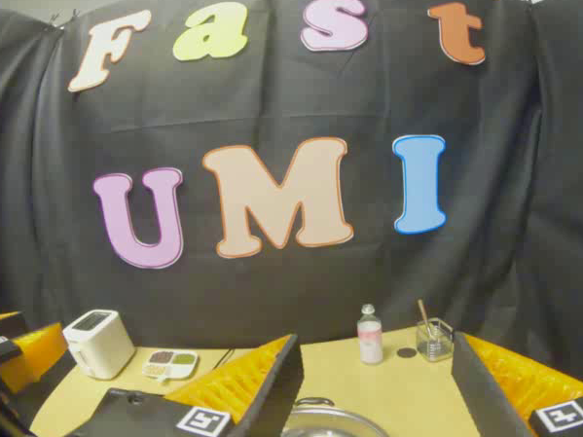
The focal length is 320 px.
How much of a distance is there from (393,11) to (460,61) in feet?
1.03

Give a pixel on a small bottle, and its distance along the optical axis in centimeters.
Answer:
(370, 335), 70.1 centimeters

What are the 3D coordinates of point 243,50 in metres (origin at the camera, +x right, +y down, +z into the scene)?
(-0.178, -0.557, 0.809)

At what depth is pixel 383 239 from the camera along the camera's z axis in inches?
34.55

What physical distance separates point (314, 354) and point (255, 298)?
0.25m

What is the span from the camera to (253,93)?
2.690 ft

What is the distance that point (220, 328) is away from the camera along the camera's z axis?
0.86 metres

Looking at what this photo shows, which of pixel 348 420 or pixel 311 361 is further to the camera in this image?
pixel 311 361

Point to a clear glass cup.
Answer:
(434, 340)

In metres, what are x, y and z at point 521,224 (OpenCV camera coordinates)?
(0.774, 0.028, 0.856)

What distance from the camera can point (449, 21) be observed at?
0.80m

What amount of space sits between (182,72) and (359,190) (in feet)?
2.15

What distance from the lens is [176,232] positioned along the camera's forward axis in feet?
2.67

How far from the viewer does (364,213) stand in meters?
0.86

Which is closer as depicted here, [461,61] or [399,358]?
[399,358]

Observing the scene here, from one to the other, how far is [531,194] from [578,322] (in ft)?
1.73

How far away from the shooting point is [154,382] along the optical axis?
2.233 ft

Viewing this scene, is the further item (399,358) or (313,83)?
(313,83)

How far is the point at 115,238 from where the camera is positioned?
0.77m
